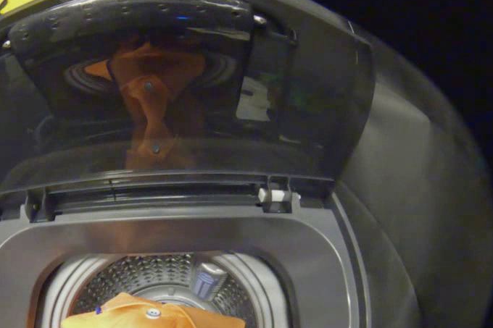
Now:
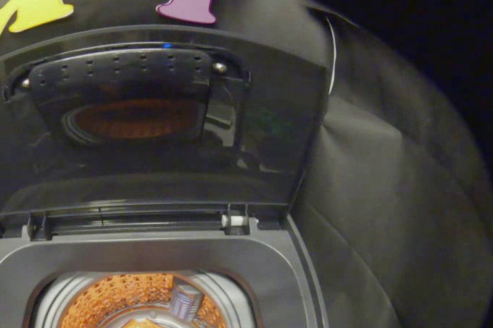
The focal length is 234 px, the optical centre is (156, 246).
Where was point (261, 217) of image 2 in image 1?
[303, 193]
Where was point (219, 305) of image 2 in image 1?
[246, 287]
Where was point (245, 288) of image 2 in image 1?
[278, 269]
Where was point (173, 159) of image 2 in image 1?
[200, 121]
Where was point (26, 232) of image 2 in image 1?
[25, 213]
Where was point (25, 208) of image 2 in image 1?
[22, 185]
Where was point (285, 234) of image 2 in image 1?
[329, 213]
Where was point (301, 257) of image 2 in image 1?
[347, 240]
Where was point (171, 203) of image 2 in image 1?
[197, 173]
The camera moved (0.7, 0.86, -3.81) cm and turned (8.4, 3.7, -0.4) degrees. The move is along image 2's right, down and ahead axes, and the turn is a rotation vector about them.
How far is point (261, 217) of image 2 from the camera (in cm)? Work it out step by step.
In image 1: (303, 193)
Lens distortion: too large to triangulate
Depth by eye: about 23.4 cm
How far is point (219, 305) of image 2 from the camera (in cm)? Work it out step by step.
In image 1: (246, 287)
Lens distortion: too large to triangulate
Depth by eye: about 25.5 cm
